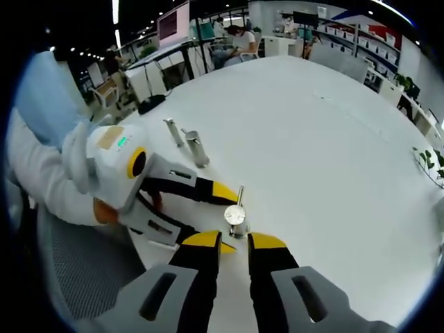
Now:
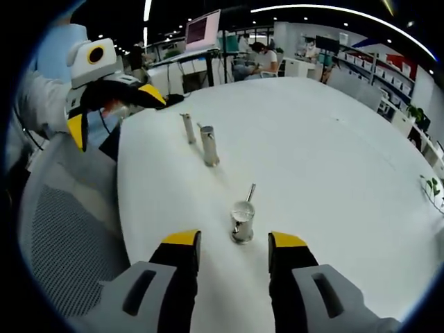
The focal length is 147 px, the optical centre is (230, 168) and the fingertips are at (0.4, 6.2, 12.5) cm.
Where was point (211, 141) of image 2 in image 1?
[197, 146]
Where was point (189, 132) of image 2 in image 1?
[175, 136]
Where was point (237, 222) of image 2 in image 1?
[231, 225]
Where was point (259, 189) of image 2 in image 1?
[250, 184]
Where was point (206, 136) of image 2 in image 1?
[192, 141]
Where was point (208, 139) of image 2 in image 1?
[194, 144]
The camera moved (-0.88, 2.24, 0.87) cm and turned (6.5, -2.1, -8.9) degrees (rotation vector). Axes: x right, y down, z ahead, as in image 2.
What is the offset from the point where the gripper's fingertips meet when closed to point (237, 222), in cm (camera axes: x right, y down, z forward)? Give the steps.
In image 1: (231, 225)
Lens distortion: small
Without the rotation = (231, 225) rotated by (-6.5, 2.1, 8.9) degrees = (226, 245)
Shift in y = 245 - 222 = 23 px
Pixels from centre = 245 - 168 = 77 px
Depth = (focal length * move down - pixels from centre * move ahead) / shift = (147 * 2.24 - 77 * 0.87) / 23 = (329.28 - 66.99) / 23 = 262.29 / 23 = 11.4 cm
Right of the camera ≈ 0.6 cm
Down from the camera ≈ 4.4 cm
From the fingertips = (right, down, depth) - fingertips = (0.6, 4.4, 11.4) - (0.4, 6.2, 12.5) = (0.2, -1.8, -1.1) cm
Between the fingers? maybe
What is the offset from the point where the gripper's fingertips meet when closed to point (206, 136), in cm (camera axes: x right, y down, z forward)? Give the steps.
In image 1: (192, 141)
Lens distortion: small
Without the rotation = (192, 141) rotated by (-6.5, 2.1, 8.9) degrees = (201, 153)
Shift in y = 153 - 136 = 17 px
Pixels from centre = 153 - 168 = -15 px
Depth = (focal length * move down - pixels from centre * move ahead) / shift = (147 * 2.24 - (-15) * 0.87) / 17 = (329.28 - (-13.05)) / 17 = 342.33 / 17 = 20.1 cm
Right of the camera ≈ -3.3 cm
Down from the camera ≈ -4.6 cm
From the fingertips = (right, down, depth) - fingertips = (-3.3, -4.6, 20.1) - (0.4, 6.2, 12.5) = (-3.7, -10.8, 7.6) cm
Between the fingers? no
